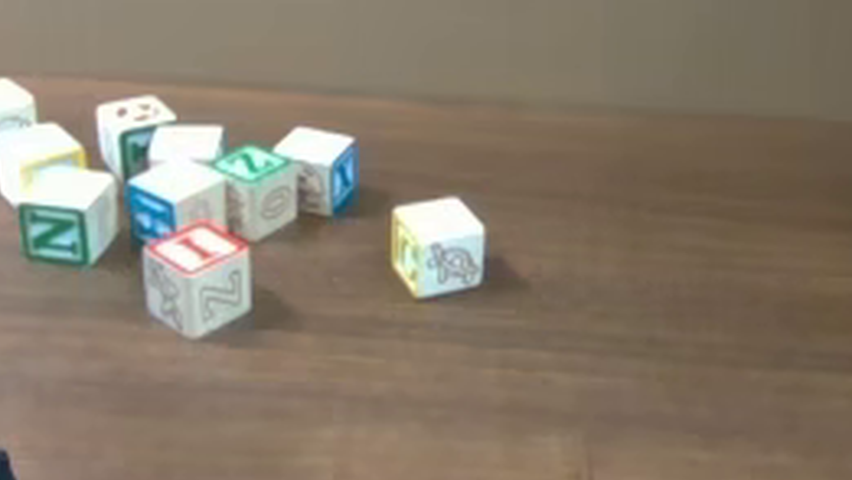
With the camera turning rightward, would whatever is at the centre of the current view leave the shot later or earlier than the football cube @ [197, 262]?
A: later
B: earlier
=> A
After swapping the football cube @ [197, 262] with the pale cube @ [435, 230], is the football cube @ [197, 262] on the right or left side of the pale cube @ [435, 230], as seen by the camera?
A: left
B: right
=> B
